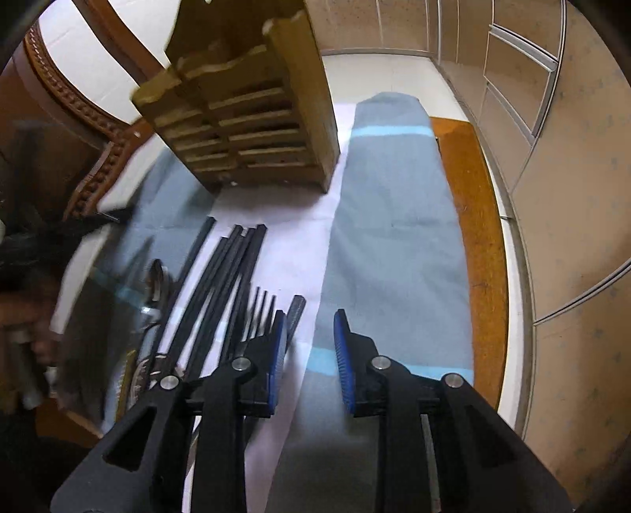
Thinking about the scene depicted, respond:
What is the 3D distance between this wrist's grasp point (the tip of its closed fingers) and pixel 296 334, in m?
0.02

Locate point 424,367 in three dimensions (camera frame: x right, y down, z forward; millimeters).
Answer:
(60, 59, 109)

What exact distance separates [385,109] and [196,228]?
0.23m

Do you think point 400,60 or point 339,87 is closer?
point 339,87

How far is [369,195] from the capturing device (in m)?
0.18

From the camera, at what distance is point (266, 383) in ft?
0.24

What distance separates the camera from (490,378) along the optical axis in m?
0.10

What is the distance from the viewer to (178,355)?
0.15 meters

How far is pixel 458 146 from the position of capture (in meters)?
0.19

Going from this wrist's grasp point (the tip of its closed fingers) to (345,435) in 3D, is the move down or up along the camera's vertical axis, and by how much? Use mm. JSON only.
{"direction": "down", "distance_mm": 58}

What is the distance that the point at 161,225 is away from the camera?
0.24 meters

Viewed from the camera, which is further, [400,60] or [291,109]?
[400,60]

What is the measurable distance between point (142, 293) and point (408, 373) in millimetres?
237

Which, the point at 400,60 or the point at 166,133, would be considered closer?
the point at 166,133

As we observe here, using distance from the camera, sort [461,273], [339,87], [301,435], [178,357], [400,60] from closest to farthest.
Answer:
[301,435], [461,273], [178,357], [339,87], [400,60]

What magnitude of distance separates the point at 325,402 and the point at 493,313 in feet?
0.39

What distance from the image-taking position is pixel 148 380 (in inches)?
5.92

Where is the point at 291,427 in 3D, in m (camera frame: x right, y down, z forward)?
(-0.012, 0.096, 0.112)

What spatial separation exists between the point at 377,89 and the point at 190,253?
1323 mm

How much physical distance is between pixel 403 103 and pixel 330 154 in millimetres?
130

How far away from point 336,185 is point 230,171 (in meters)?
0.10

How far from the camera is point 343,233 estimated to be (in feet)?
0.55

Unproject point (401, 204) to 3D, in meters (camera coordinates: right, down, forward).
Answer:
(0.064, -0.037, 0.165)

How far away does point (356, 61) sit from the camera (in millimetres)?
1336

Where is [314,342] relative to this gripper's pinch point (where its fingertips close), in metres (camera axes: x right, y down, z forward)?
(0.000, 0.014, 0.008)

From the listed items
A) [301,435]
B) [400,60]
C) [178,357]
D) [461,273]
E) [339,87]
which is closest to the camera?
[301,435]

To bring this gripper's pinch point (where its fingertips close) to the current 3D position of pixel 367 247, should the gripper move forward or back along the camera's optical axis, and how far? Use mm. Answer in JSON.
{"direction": "forward", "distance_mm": 27}
